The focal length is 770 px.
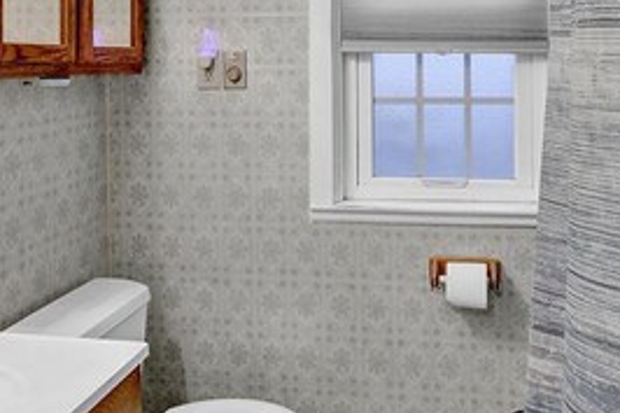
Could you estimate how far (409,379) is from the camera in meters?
2.33

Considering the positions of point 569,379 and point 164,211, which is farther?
point 164,211

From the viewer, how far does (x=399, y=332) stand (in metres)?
2.31

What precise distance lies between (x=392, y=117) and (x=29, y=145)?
3.41 ft

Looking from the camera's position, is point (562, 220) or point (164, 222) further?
point (164, 222)

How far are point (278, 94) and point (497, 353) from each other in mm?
977

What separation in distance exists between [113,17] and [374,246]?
98 centimetres

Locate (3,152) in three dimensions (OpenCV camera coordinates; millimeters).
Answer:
(-730, -137, 1926)

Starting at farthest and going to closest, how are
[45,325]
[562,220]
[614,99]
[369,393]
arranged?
[369,393]
[45,325]
[562,220]
[614,99]

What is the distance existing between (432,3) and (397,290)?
0.84 m

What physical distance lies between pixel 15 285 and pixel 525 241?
1342mm

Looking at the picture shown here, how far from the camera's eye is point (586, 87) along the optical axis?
3.48 feet

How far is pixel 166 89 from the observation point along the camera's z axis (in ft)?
7.74

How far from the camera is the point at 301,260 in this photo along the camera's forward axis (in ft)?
7.70

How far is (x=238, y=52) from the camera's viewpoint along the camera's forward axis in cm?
229

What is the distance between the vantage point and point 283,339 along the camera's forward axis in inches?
94.4

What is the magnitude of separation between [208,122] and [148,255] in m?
0.45

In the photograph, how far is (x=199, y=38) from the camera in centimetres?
231

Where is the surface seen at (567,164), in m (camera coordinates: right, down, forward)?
(0.41, -0.07, 1.20)

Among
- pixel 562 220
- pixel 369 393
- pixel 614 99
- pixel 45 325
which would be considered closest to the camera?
pixel 614 99

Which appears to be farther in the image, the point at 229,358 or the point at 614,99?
the point at 229,358

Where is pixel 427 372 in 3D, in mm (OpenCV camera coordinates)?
(347, 469, 2308)

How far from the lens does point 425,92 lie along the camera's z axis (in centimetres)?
235
